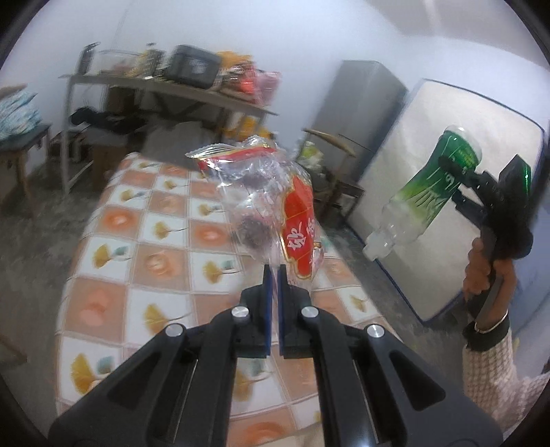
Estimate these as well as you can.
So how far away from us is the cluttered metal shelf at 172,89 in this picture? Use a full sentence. The z-distance from the camera to the cluttered metal shelf at 172,89 is 28.3 inches.
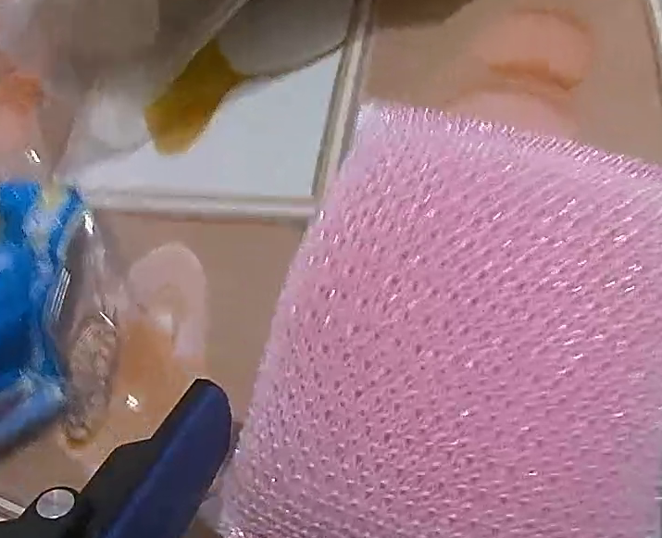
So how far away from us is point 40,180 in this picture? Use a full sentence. The z-distance from the camera to point 40,180 is 7.1 inches.
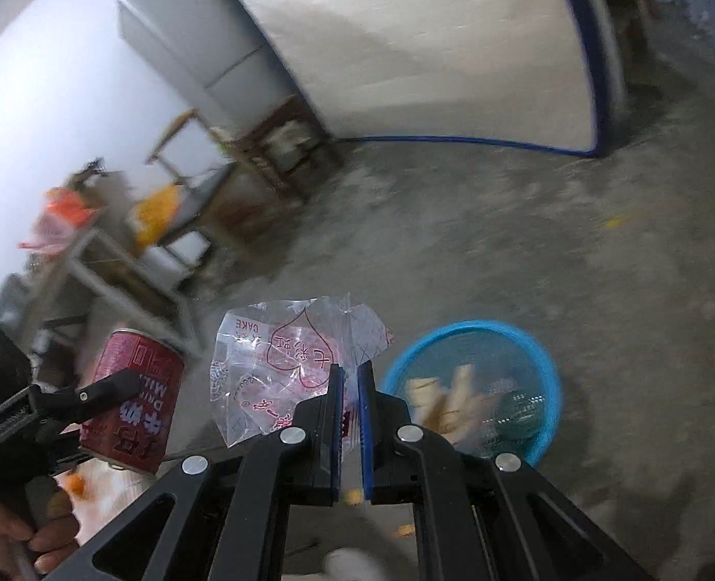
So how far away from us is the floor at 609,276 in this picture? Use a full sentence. The z-distance from the camera to the floor at 609,276 is 20.3 inches.
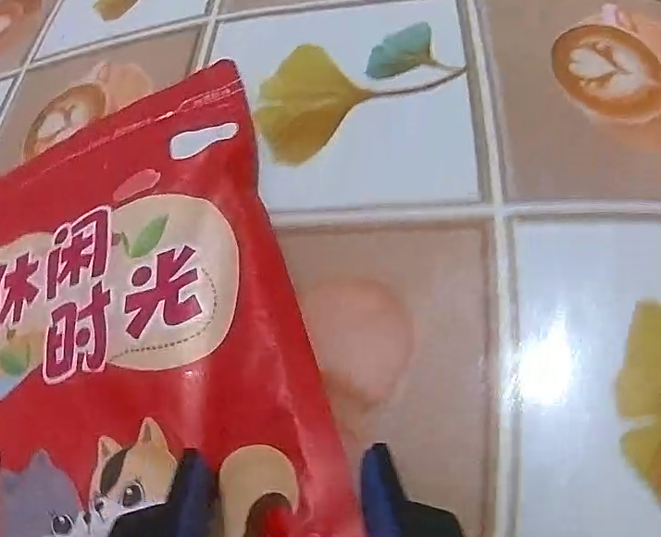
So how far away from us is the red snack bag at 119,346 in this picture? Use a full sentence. The z-distance from the camera to the red snack bag at 119,346 is 5.5 inches.
